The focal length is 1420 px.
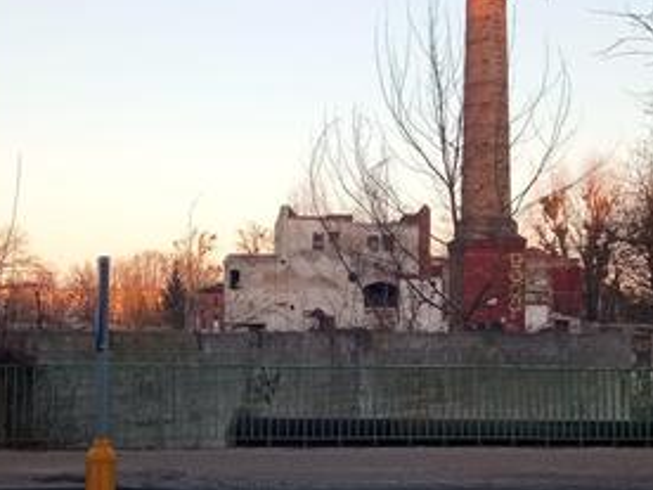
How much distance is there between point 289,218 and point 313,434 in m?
57.7

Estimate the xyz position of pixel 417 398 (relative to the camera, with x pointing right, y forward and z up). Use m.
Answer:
(1.44, 22.30, -2.43)

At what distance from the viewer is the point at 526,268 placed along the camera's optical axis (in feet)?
153

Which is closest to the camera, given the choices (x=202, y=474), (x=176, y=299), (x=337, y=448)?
(x=202, y=474)

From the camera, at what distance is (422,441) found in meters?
21.6

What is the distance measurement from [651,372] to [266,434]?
6170mm

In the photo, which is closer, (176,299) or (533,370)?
(533,370)

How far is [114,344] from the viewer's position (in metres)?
27.3

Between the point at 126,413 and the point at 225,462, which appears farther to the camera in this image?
the point at 126,413

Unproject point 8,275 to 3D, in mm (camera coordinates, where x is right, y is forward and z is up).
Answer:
(-9766, 43563, -950)

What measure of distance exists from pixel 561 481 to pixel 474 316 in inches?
924

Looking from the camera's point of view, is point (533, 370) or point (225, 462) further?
point (533, 370)

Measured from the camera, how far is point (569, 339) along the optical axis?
3173 cm

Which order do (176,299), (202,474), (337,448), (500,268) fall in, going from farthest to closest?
(176,299) → (500,268) → (337,448) → (202,474)

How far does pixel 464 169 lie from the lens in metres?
38.0

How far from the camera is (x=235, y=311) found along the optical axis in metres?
79.9

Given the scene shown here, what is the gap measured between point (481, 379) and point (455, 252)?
1659 cm

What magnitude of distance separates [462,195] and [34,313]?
39.4 ft

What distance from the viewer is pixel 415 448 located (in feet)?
67.5

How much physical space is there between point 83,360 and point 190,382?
1.64 meters

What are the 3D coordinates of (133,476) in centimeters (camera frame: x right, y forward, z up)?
(-227, 1666, -273)

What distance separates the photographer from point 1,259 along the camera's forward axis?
120 ft

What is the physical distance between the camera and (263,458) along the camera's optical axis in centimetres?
1900
